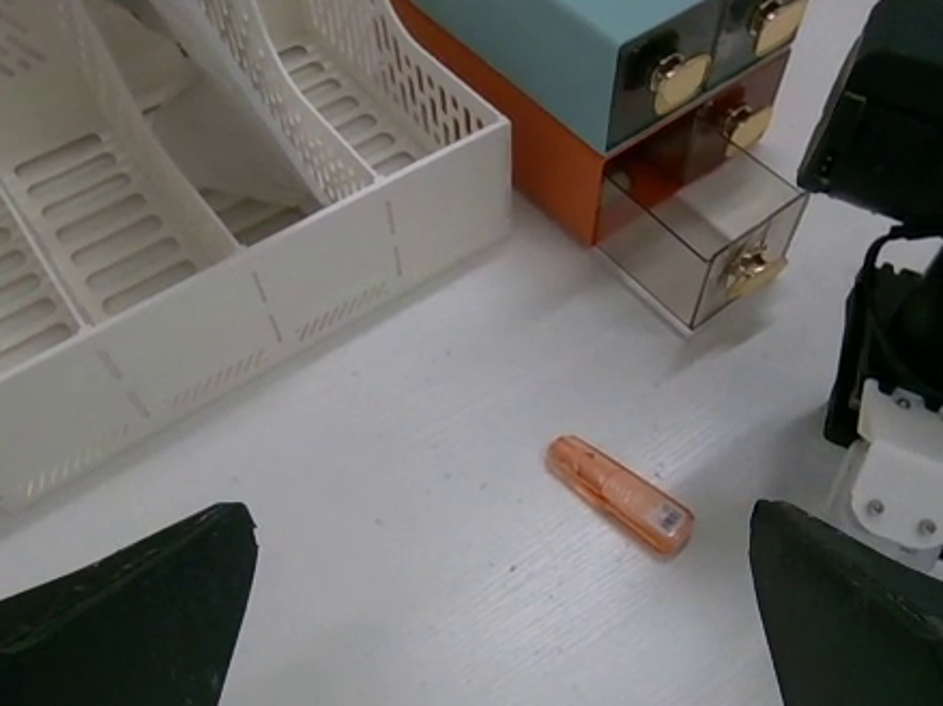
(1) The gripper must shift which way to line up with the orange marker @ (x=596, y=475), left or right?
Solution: Right
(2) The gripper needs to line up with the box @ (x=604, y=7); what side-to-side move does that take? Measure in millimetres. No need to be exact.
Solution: Right 45 mm
